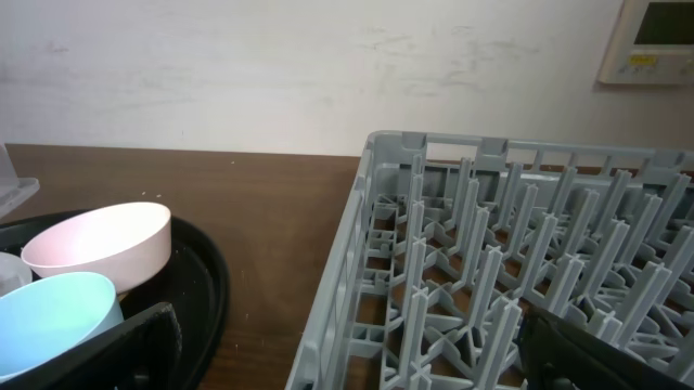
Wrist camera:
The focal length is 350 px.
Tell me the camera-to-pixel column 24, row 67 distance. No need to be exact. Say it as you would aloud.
twenty-four inches
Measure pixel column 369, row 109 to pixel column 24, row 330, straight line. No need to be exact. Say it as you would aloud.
twenty inches
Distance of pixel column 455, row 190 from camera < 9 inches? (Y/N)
N
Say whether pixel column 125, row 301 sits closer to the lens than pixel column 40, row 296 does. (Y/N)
N
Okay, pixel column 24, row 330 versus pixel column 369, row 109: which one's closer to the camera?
pixel column 24, row 330
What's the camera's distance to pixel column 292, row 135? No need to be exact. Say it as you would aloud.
twenty-five inches
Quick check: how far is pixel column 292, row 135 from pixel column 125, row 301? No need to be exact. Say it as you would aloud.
fifteen inches
